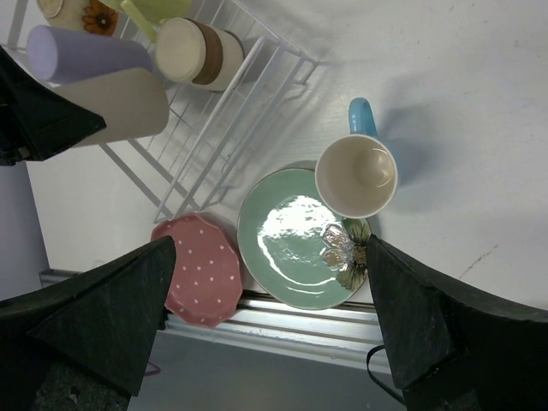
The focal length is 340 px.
Q: From which side of the photo should a sideways-moving cover start so that the beige cup at pixel <128, 98> stays visible longer than the light-blue cup at pixel <356, 169>, left or right?
A: right
Q: If the light-blue cup at pixel <356, 169> tows the beige cup at pixel <128, 98> behind it, which way is the pair heading in the image, left or right?
A: right
Q: If you scatter-plot the objects' pixel coordinates on matplotlib's default y-up axes without inverting them, which of the light-blue cup at pixel <356, 169> or the beige cup at pixel <128, 98> is plotted higher?
A: the light-blue cup
